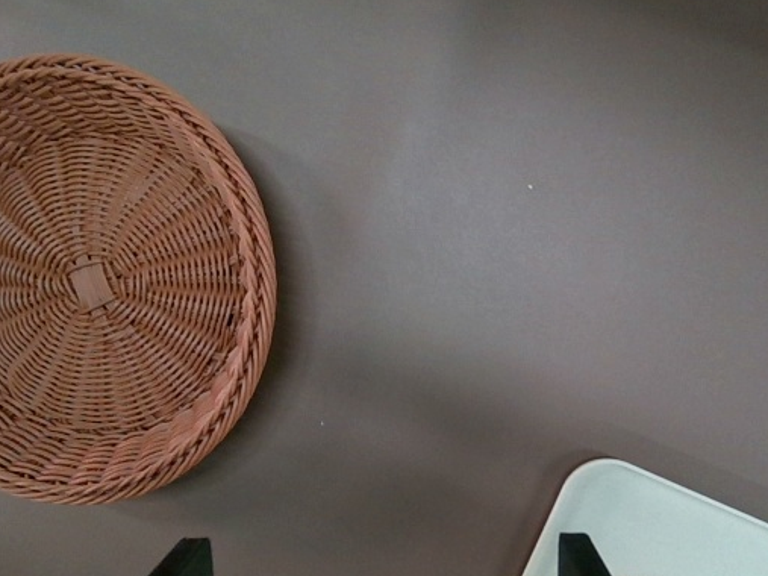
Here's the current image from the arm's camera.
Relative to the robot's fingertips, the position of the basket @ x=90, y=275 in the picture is higher.
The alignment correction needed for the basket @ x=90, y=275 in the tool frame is 23 centimetres left and 5 centimetres up.
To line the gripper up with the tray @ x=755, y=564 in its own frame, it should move 24 centimetres right and 15 centimetres down.
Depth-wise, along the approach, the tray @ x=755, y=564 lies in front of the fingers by 21 centimetres.
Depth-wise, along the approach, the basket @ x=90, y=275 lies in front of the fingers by 28 centimetres.
